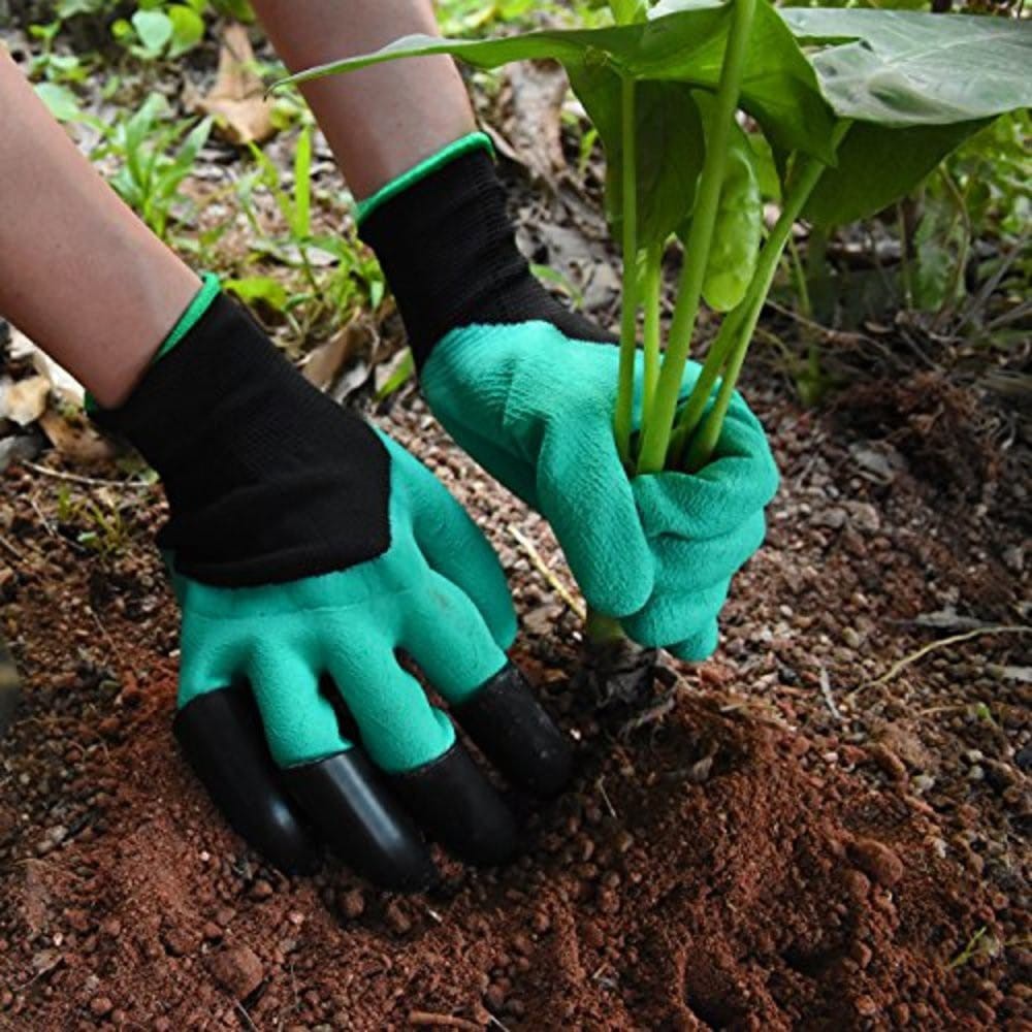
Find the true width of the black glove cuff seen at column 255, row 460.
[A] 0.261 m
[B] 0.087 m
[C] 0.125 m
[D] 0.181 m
[B] 0.087 m
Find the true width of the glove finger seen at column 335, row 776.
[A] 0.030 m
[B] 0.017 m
[A] 0.030 m
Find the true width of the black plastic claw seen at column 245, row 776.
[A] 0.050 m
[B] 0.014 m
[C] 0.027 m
[C] 0.027 m
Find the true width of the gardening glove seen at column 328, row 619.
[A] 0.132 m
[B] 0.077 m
[A] 0.132 m
